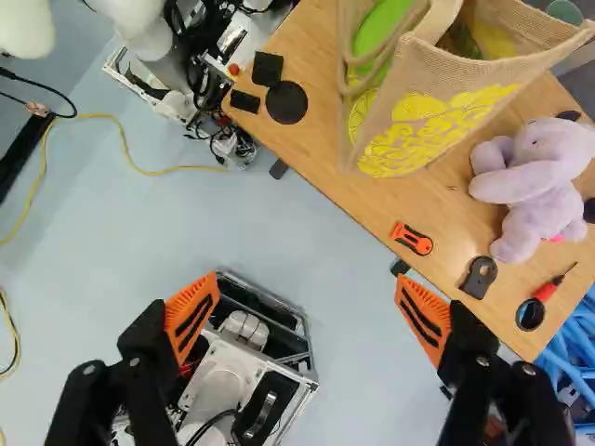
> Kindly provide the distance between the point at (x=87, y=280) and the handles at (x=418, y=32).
65.3 inches
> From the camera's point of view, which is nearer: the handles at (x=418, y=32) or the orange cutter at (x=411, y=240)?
the handles
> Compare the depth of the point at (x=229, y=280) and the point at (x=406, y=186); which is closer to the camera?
the point at (x=406, y=186)
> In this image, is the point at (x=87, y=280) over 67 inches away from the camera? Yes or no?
no
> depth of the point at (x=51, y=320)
46.3 inches
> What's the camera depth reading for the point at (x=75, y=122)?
43.4 inches
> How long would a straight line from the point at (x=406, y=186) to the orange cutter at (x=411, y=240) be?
5.2 inches
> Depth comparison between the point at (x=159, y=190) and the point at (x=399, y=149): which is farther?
the point at (x=159, y=190)
